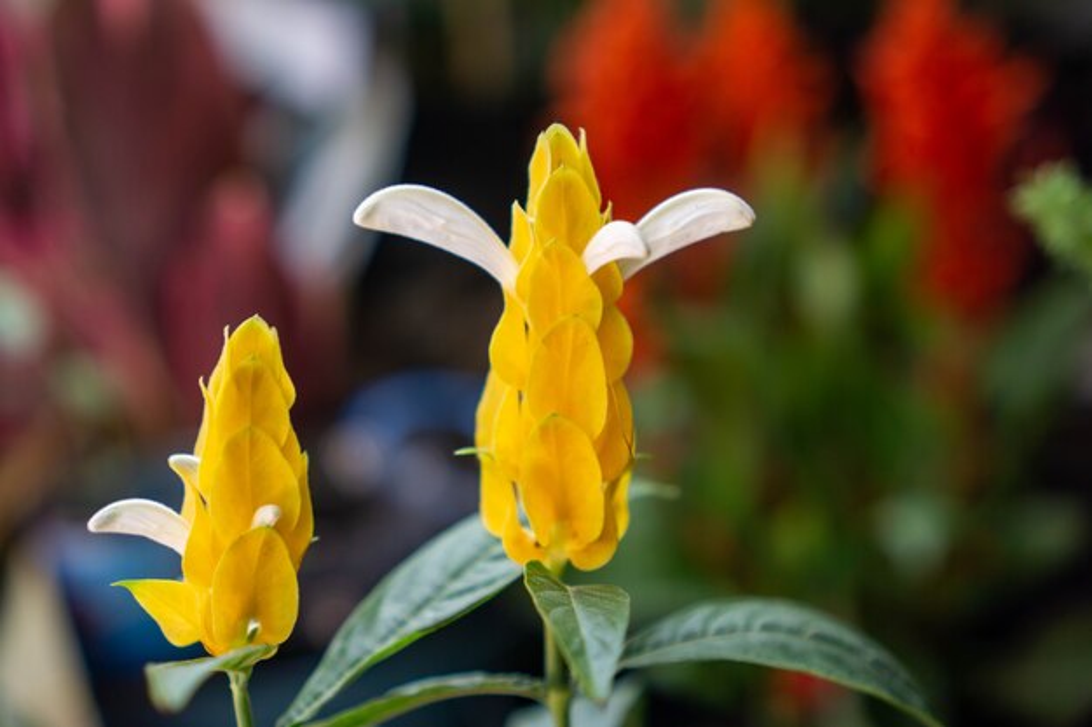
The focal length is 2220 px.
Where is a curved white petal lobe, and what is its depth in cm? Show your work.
Location: (438, 227)
Opposite edges: (370, 196), (515, 260)
Span in the image = sqrt((515 - 370)^2 + (260 - 196)^2) = 158 px
Real span: about 3.5 cm
Depth = focal length * real span / span in the image = 2220 * 3.5 / 158 = 49.2 cm
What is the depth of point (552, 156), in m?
0.484
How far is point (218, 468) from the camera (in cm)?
46.9
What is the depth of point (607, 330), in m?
0.494
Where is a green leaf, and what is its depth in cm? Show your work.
Location: (583, 625)
Opposite edges: (538, 562), (613, 680)
Span in the image = sqrt((613 - 538)^2 + (680 - 562)^2) = 140 px
Real span: about 3.0 cm
Depth = focal length * real span / span in the image = 2220 * 3.0 / 140 = 47.6 cm
